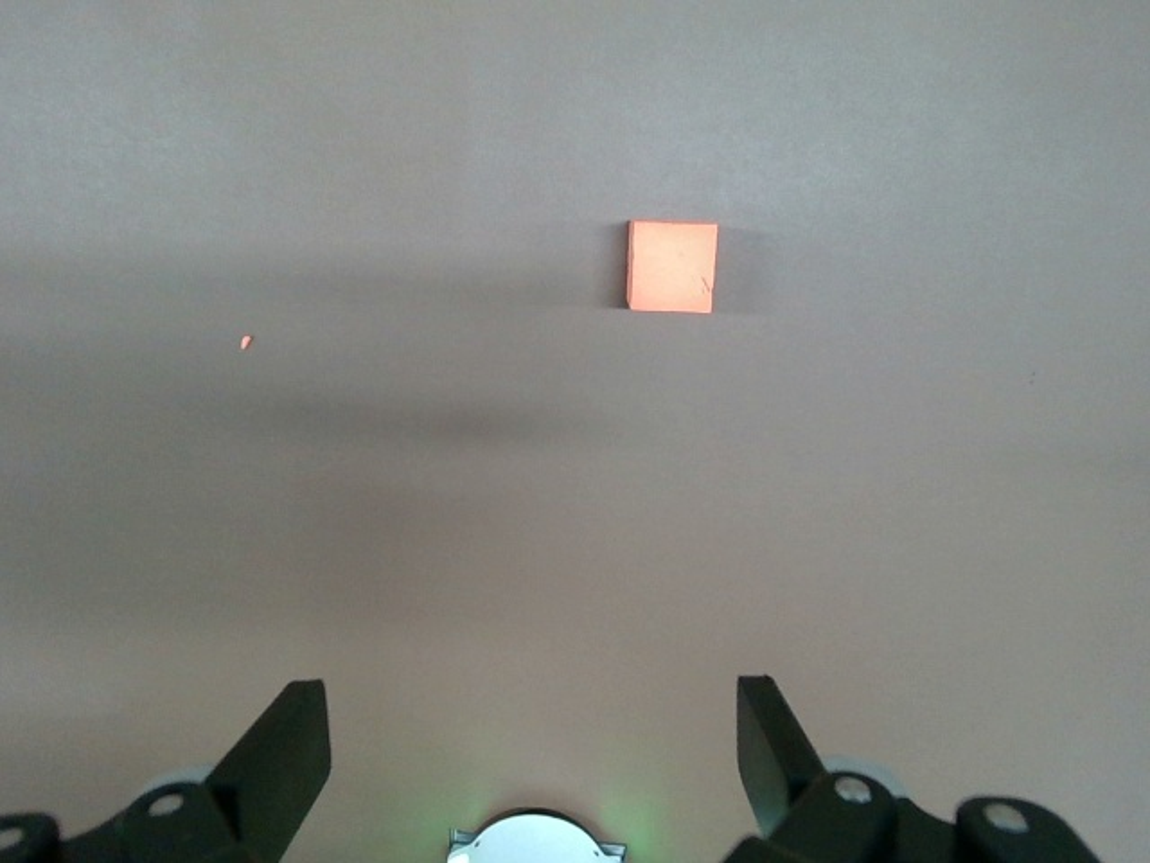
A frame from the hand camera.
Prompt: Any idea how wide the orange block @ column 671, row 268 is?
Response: approx. 6.2 cm

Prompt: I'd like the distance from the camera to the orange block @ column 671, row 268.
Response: approx. 49.4 cm

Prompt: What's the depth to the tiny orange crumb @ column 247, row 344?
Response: approx. 57.6 cm

